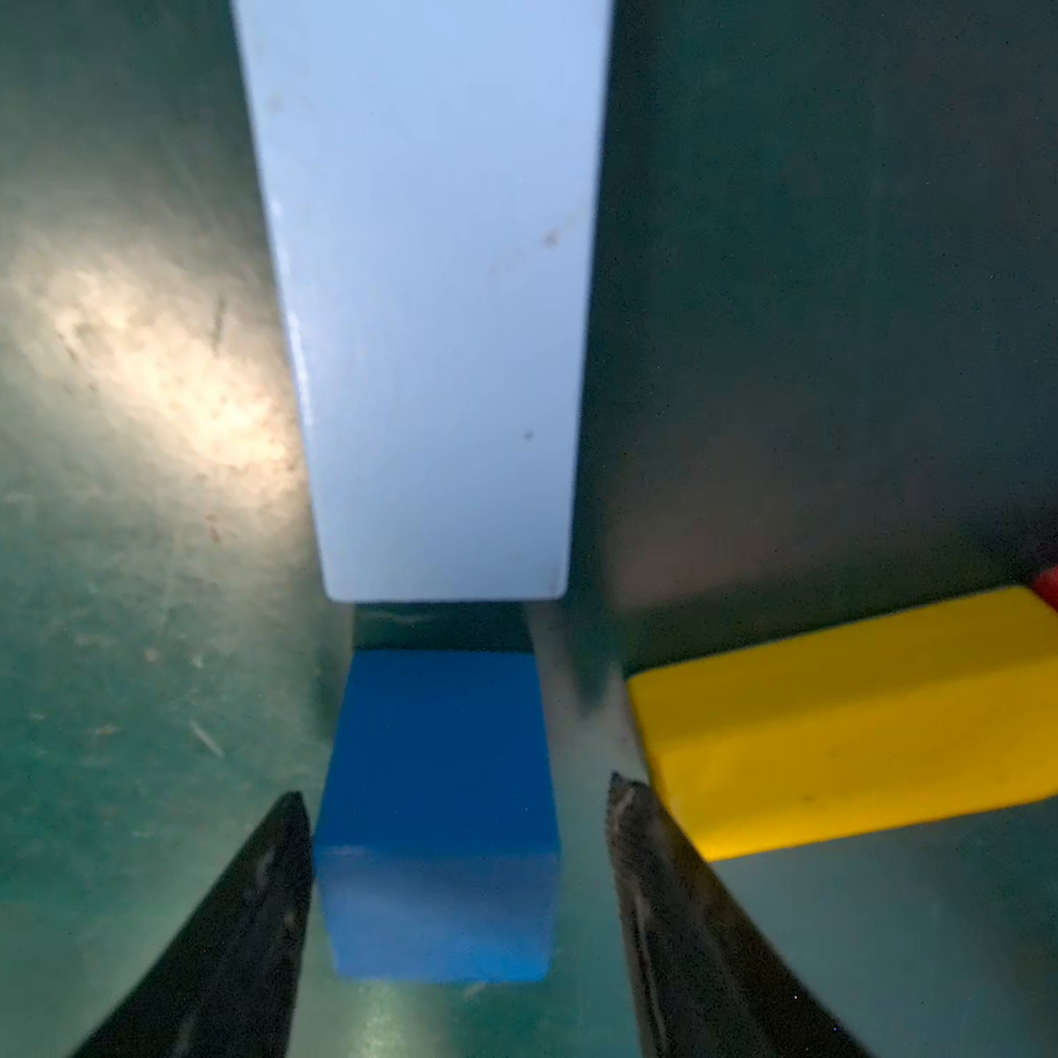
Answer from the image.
> If the image were spun half a turn in its own plane, would the yellow block at pixel (860, 722) lie to the left or right of the light blue block at pixel (429, 302)?
Left
> If the photo is trimmed a little at a time from the top, which of the yellow block at pixel (860, 722) or the light blue block at pixel (429, 302) gets cut off first?
The light blue block
> Is the yellow block at pixel (860, 722) lost if only the right half of the frame is kept?
No
